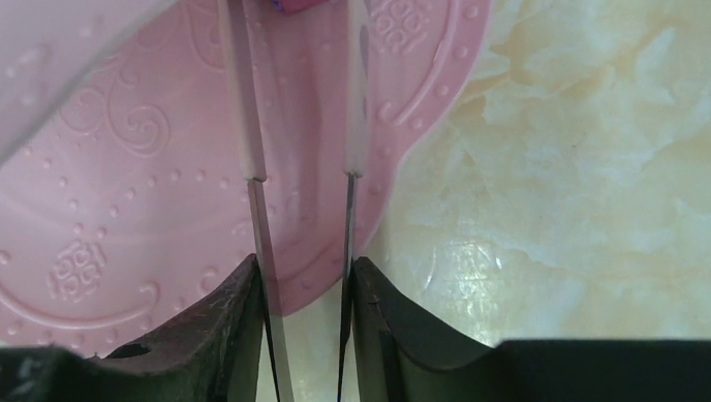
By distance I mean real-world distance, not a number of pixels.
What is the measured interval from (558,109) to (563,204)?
0.034m

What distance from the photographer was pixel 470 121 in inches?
6.57

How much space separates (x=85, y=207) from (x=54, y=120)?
0.037m

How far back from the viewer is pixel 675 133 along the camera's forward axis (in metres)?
0.164

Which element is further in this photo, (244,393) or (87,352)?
(87,352)

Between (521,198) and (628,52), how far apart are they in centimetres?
6.4

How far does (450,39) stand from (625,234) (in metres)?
0.093

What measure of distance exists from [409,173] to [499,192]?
0.033 m

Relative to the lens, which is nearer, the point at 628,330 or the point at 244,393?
the point at 244,393

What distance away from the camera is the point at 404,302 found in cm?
10.2

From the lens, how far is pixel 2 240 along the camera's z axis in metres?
0.164

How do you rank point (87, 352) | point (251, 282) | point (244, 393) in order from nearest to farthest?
point (244, 393)
point (251, 282)
point (87, 352)

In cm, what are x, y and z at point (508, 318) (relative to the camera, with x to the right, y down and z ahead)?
(5.6, 4.3, 16.6)

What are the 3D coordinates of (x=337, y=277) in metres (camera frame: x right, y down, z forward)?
(-0.007, 0.028, 0.164)

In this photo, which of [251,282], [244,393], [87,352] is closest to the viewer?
[244,393]

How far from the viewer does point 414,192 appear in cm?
16.7

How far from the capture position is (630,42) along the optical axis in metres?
0.165

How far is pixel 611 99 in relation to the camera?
16.5 cm

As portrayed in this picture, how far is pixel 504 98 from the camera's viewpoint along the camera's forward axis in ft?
0.546

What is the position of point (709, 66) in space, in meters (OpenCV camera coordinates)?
(0.123, -0.047, 0.164)

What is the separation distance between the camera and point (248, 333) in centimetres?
9.5

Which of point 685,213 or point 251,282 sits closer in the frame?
point 251,282

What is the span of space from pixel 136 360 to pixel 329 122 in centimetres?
11.7
